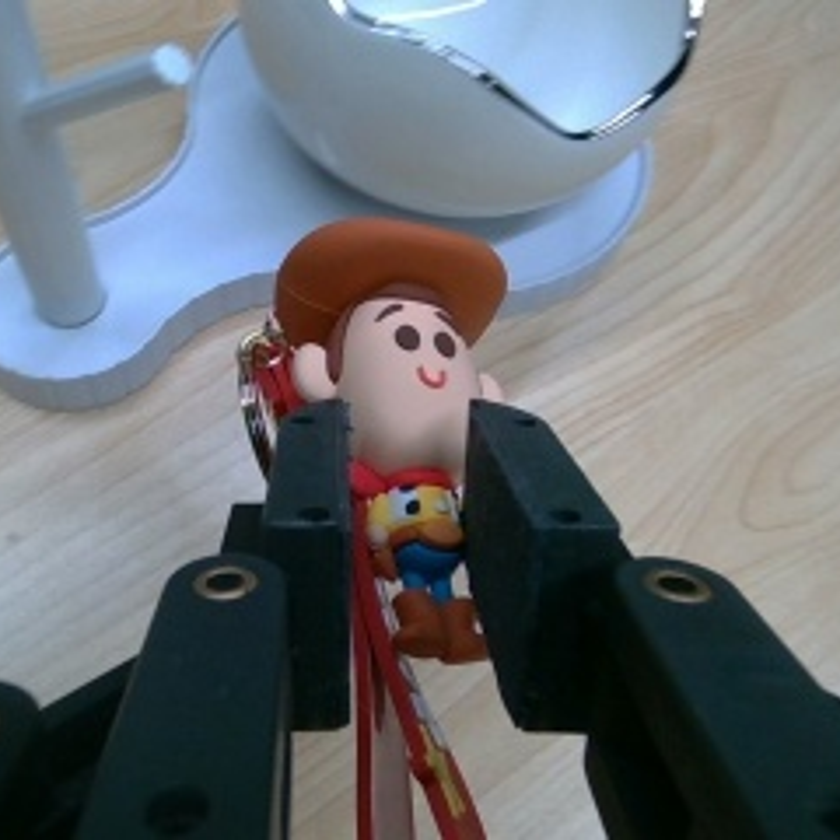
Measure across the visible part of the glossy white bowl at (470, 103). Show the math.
Physical size ≈ 10.5 cm
Opposite edges: (274, 108), (659, 108)
Apparent size = 659 - 274 = 385 px
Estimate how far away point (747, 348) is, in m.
0.26
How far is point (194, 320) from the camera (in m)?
0.23
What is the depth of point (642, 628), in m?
0.06
